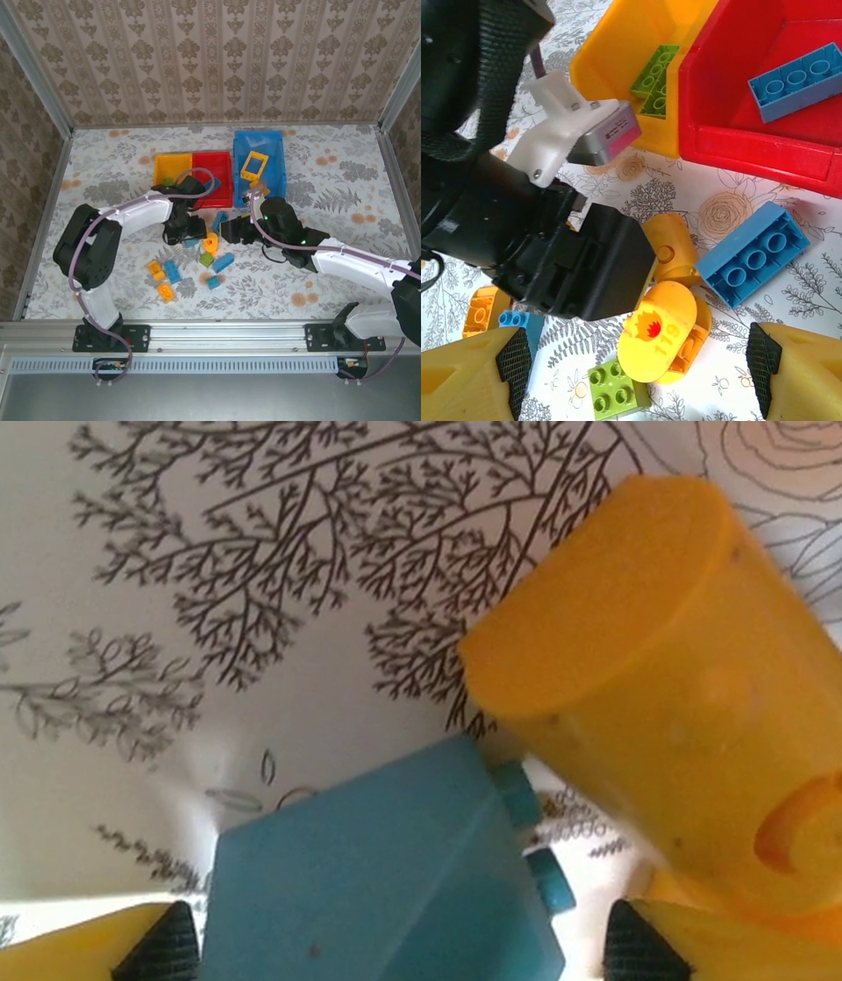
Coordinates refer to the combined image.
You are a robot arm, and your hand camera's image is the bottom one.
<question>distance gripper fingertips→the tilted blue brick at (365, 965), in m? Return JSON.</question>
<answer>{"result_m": 0.019}</answer>
